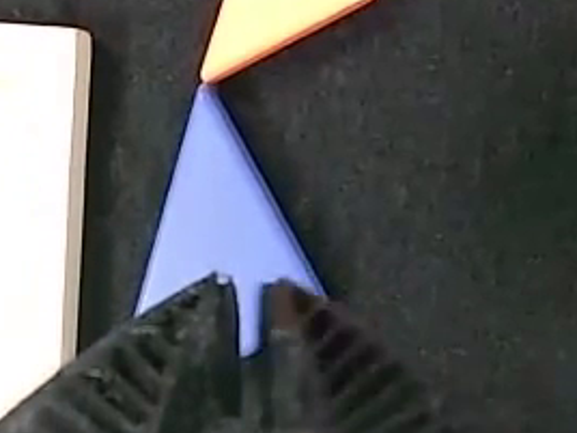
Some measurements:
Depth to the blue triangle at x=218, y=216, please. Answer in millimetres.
193 millimetres
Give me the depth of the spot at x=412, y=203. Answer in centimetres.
19.5 centimetres
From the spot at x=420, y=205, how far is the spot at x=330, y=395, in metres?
0.090 metres
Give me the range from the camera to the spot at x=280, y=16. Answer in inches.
7.4 inches
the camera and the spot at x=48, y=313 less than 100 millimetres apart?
No
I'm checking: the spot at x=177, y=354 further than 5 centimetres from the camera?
Yes
